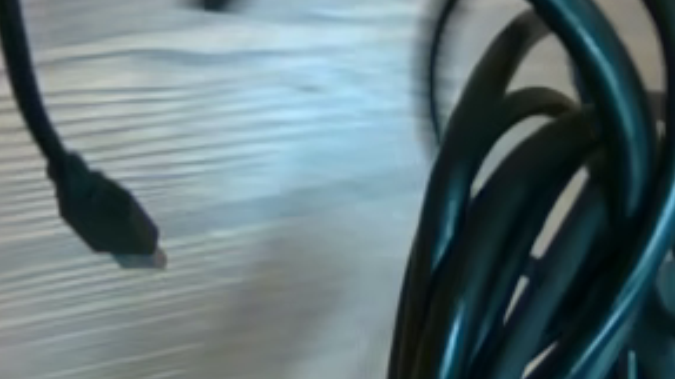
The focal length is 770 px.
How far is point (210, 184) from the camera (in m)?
0.31
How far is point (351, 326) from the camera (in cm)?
32.7
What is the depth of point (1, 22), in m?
0.29
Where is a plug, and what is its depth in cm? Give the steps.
Location: (109, 220)
Edge pixels: (52, 163), (156, 266)
Span in pixels = √((156 - 52)² + (266 - 163)²) = 146 px
Real span ≈ 5.6 cm
Distance = focal length × real span / span in pixels = 770 × 5.6 / 146 = 29.5 cm
